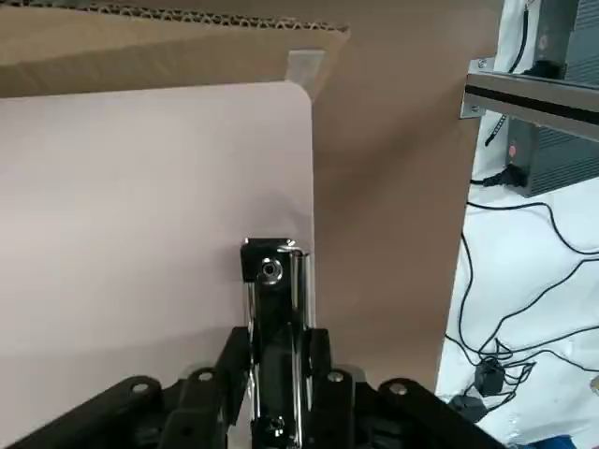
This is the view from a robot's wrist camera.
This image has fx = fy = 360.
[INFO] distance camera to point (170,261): 14.7 cm
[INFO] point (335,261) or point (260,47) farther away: Point (335,261)
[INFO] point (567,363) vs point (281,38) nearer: Point (281,38)
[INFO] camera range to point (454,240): 62.4 cm
